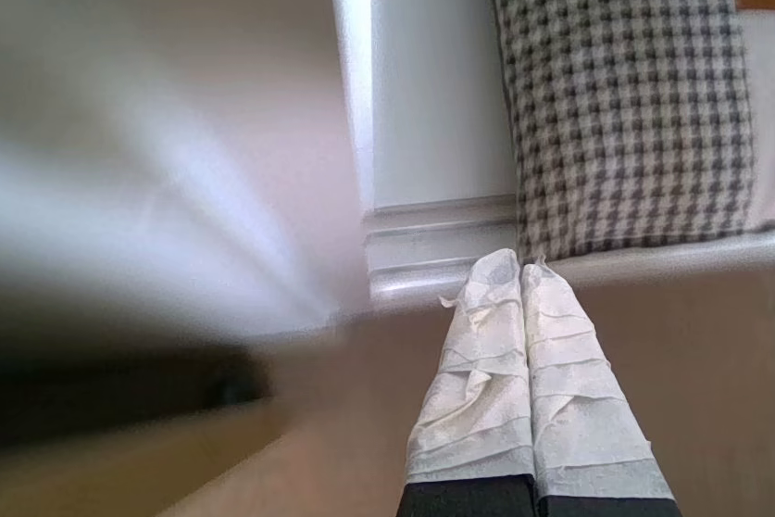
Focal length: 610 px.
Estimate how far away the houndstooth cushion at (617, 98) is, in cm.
63.1
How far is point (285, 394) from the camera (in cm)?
73.3
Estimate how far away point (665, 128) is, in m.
0.620
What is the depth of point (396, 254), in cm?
70.0
